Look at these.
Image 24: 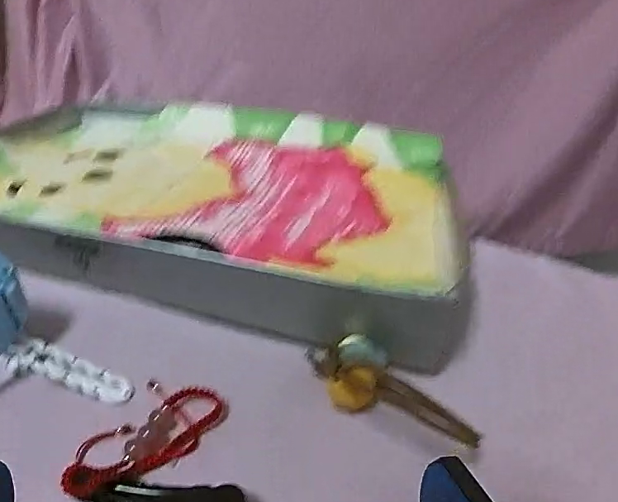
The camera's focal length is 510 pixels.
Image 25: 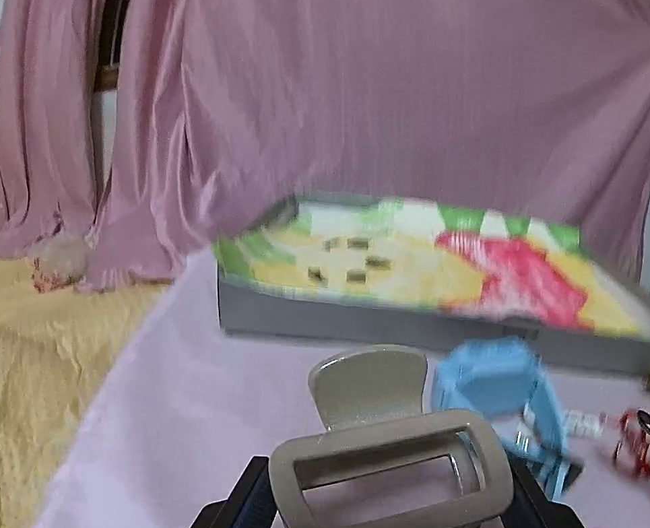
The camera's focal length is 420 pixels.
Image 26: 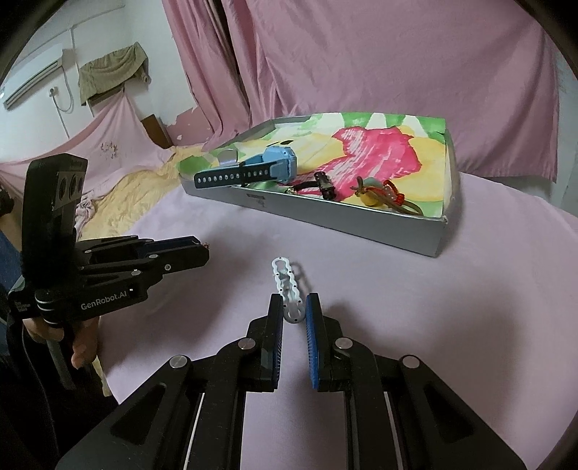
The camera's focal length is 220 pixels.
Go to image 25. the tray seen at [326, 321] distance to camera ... 9.3 inches
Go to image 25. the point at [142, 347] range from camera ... 9.1 inches
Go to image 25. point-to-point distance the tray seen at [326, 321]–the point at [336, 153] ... 33.2 inches
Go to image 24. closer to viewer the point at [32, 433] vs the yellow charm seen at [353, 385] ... the point at [32, 433]
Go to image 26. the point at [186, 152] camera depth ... 70.5 inches
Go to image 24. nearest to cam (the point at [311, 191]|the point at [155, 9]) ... the point at [311, 191]
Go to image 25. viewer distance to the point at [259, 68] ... 37.3 inches
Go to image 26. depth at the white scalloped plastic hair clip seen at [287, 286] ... 5.7 inches
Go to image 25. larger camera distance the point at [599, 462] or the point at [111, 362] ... the point at [111, 362]
